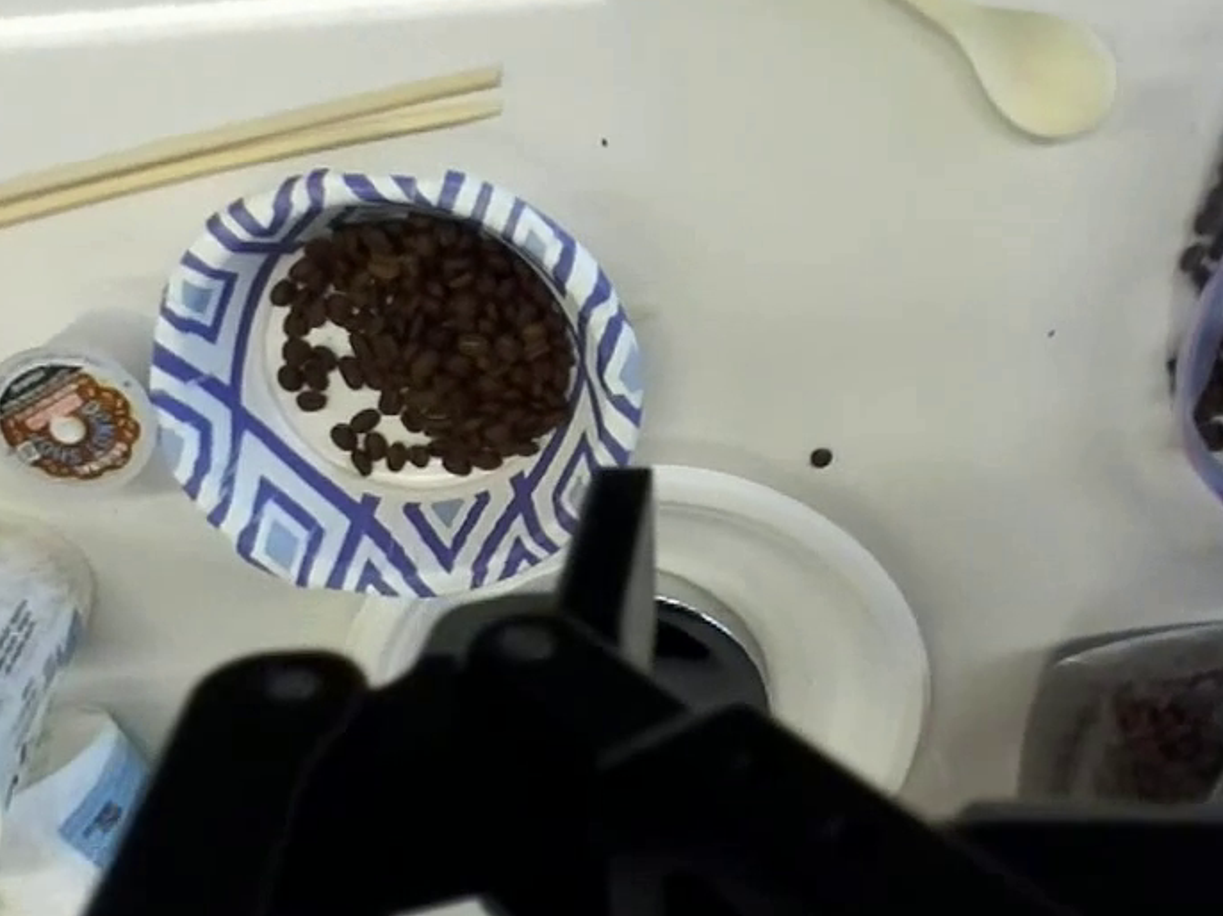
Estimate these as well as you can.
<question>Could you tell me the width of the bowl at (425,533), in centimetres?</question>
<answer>Roughly 14.8 cm.</answer>
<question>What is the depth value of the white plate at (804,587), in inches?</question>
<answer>The white plate at (804,587) sits about 19.2 in away.</answer>
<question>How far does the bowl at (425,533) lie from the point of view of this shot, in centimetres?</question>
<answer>45.4 cm, roughly.</answer>
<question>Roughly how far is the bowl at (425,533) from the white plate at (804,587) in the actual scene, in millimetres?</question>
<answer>Best guess: 139 mm.</answer>
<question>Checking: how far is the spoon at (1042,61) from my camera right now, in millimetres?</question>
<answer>Close to 413 mm.</answer>
